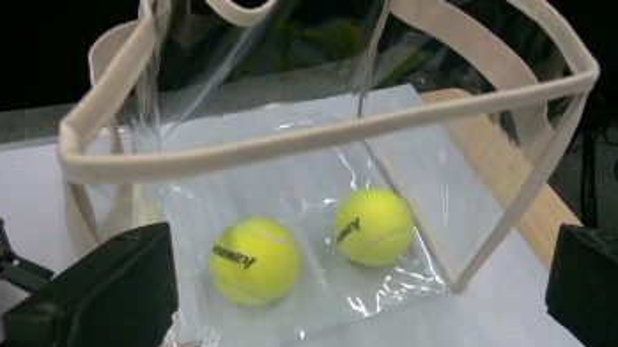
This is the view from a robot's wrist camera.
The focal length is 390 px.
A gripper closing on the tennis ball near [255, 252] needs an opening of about 6.4 centimetres.
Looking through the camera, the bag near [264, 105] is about 43.8 centimetres away.
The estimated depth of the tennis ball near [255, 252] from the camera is 27.0 centimetres.
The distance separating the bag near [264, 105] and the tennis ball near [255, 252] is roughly 22.6 centimetres.
